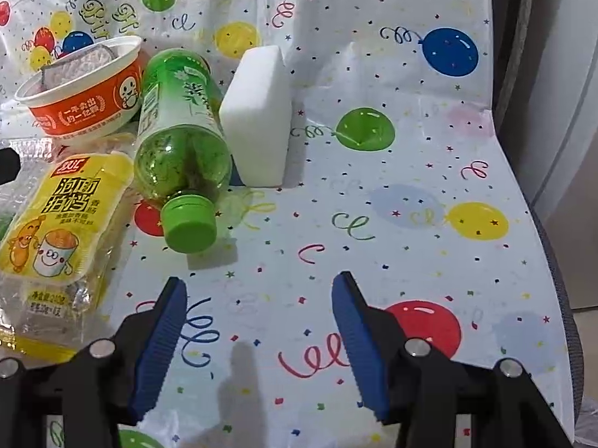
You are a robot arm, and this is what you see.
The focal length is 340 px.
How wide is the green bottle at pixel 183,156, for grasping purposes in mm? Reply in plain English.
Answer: Around 62 millimeters across.
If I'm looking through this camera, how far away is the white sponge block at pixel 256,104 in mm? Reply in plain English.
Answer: Roughly 203 millimeters.
